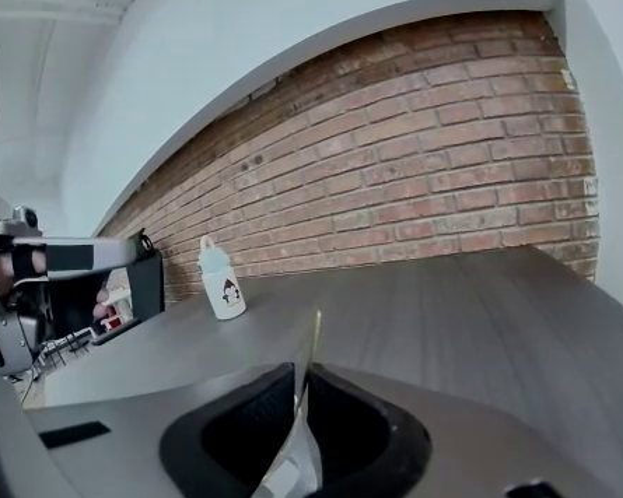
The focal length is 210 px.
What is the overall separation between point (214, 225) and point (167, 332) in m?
0.526

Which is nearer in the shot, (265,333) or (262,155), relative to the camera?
(265,333)

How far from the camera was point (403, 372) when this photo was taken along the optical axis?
0.739ft

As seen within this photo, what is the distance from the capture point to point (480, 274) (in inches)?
15.30

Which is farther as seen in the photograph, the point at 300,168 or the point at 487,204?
the point at 300,168

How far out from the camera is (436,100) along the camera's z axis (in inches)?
18.15

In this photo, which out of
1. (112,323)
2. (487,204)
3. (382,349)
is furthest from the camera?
(112,323)

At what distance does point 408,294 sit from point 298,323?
0.760ft

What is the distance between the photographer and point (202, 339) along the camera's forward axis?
0.427 metres

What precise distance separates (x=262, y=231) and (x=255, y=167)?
0.243 m

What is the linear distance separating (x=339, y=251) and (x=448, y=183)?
37.9 cm

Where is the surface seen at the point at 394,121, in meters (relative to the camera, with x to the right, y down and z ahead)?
(0.230, -0.356, 0.523)

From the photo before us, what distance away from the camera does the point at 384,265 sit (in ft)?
2.021

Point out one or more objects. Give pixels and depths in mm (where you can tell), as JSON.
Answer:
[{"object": "spoon", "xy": [317, 332]}, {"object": "bottle", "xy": [223, 280], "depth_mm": 492}]

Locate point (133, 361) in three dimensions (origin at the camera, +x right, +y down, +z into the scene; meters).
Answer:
(-0.423, 0.265, 0.371)

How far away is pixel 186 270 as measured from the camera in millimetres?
1089

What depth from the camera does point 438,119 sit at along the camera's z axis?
1.553ft

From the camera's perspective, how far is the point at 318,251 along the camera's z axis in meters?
0.720
